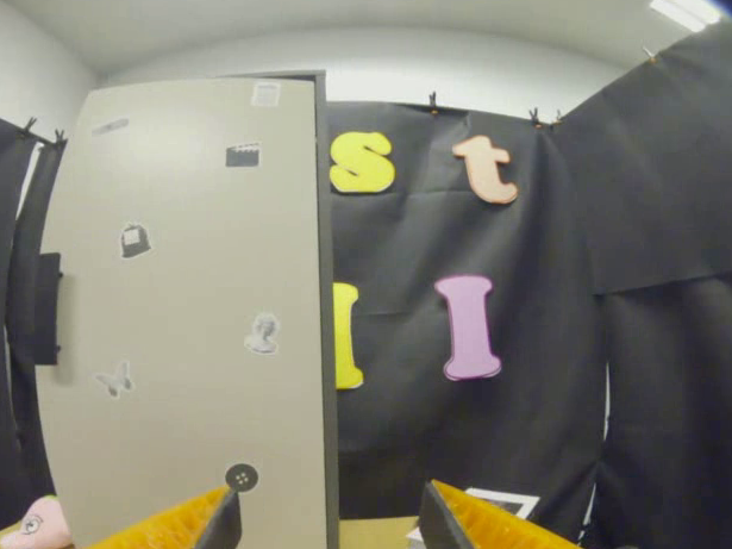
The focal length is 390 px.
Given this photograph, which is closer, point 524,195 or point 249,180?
point 249,180

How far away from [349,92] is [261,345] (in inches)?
51.95

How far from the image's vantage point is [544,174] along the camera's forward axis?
1277 mm

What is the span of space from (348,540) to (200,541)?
0.888m

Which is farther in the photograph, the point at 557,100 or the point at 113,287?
the point at 557,100

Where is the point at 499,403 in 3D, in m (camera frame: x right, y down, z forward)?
(0.409, 0.415, 1.031)

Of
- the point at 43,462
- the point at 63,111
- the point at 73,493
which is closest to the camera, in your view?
the point at 73,493

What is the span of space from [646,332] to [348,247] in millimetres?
951

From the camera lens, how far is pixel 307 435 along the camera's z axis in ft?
1.356

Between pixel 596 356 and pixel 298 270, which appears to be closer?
pixel 298 270

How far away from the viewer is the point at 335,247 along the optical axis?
1.143 meters

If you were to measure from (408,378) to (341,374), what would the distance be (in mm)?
192

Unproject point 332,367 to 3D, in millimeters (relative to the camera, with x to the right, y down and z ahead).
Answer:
(-40, 127, 448)

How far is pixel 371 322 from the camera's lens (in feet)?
3.521

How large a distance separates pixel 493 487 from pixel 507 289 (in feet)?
2.280

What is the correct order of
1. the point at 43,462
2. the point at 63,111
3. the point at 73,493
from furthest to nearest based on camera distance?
the point at 63,111 > the point at 43,462 > the point at 73,493

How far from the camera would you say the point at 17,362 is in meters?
0.803

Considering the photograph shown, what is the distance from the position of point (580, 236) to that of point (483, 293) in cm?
46.3

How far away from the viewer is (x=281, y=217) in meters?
0.476

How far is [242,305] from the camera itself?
437 mm

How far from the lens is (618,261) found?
101.8 cm

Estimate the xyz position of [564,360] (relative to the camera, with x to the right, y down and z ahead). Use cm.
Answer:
(64.0, 27.5, 107.1)

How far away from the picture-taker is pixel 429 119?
1352mm
